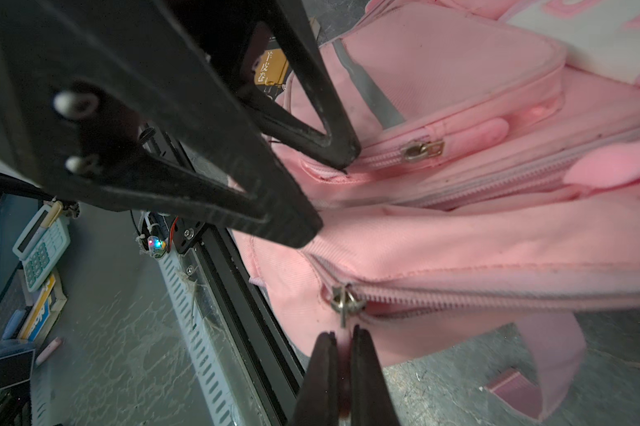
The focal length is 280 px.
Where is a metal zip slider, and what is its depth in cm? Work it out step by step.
Position in the image: (420, 150)
Edge pixels: (402, 155), (444, 143)
Apparent size = sqrt((444 - 402)^2 + (155 - 143)^2) = 44 px
Real size: about 1.9 cm
Distance = focal length * real size / apparent size = 280 * 1.9 / 44 = 12.1 cm
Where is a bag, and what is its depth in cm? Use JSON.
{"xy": [538, 193], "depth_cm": 9.9}
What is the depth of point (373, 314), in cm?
9.3
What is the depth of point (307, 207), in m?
0.079
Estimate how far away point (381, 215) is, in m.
0.095
